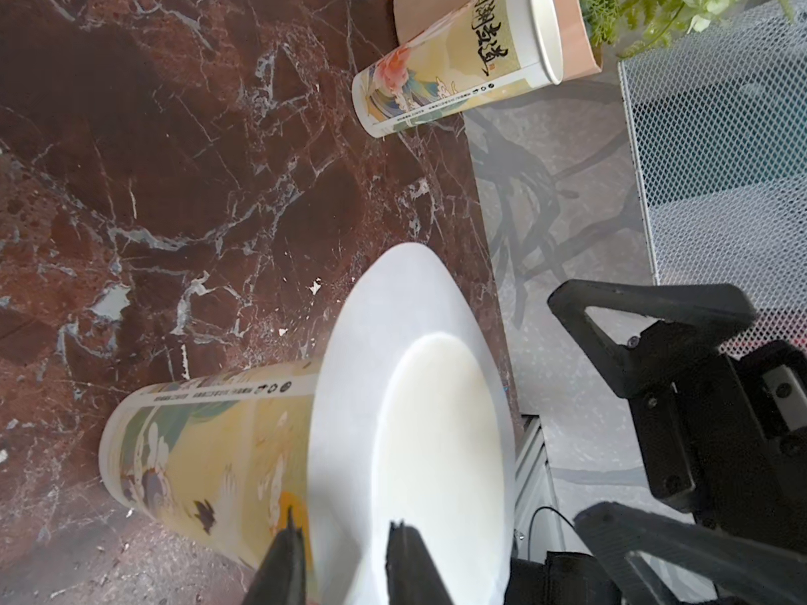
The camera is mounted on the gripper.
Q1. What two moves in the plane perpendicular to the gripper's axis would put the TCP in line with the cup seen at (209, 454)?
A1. 47 millimetres left, then 25 millimetres down.

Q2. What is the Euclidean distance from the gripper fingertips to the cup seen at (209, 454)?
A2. 74 millimetres.

